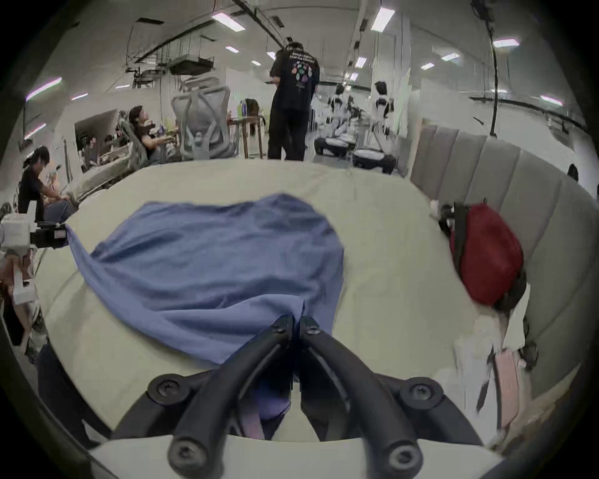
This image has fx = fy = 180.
(1) Where along the depth axis is the spot at column 394, row 149, counting from the camera, in inches?
Solution: Somewhere near 93.7 inches.
(2) From where this photo was taken, how far away is the spot at column 413, row 316, in inches?
Solution: Looks like 9.8 inches.
(3) which of the spot at column 408, row 232 and the spot at column 324, row 362 does the camera see from farther away
Solution: The more distant is the spot at column 408, row 232.
(4) Work out whether the spot at column 209, row 127 or the spot at column 417, row 221 is the more distant one.
Solution: I'd go with the spot at column 209, row 127.
(5) Is the spot at column 420, row 329 more than 6.7 inches from where the picture was taken? True or false?
Solution: true
(6) how far the spot at column 413, row 316 from the spot at column 417, row 221
(Unit: inches)
Solution: About 14.9 inches apart.
